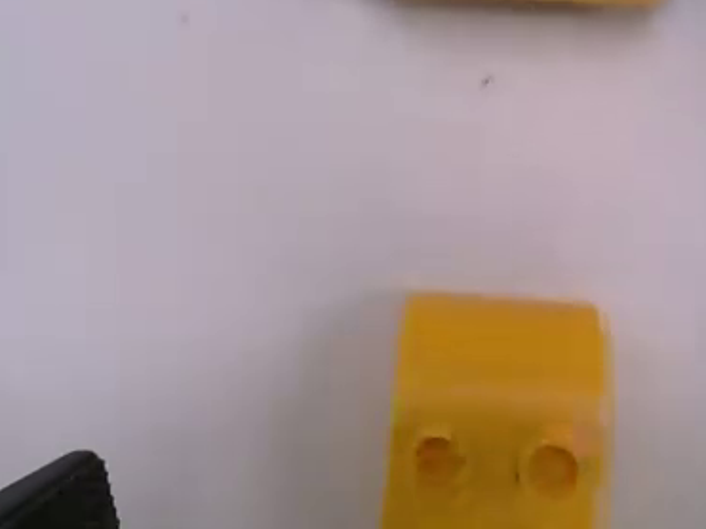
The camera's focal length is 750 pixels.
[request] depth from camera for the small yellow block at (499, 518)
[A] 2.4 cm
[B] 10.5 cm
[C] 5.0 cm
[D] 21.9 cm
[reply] [B]
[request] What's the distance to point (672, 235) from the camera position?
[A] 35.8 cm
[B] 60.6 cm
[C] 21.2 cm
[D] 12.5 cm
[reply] [D]
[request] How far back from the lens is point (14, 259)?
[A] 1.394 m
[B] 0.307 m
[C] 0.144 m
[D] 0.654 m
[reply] [C]
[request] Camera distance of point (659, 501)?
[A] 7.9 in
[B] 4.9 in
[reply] [B]
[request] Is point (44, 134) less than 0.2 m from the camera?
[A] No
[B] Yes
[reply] [B]
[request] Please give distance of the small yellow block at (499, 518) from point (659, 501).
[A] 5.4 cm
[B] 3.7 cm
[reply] [B]
